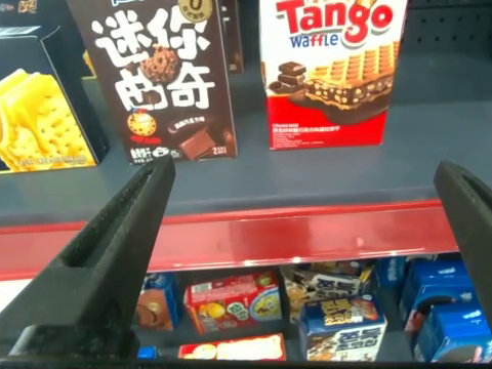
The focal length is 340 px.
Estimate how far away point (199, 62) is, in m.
0.230
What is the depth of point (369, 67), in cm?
25.0
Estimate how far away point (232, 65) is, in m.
0.414
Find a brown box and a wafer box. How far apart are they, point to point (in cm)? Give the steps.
Brown box: pixel (159, 77), depth ≈ 23.4 cm
Wafer box: pixel (334, 67), depth ≈ 24.8 cm
Offset across the image ≈ 12.5 cm
Depth offset = 24.8 - 23.4 = 1.4 cm
Total distance = √(offset across the image² + depth offset²) = √(12.5² + 1.4²) = 12.6 cm
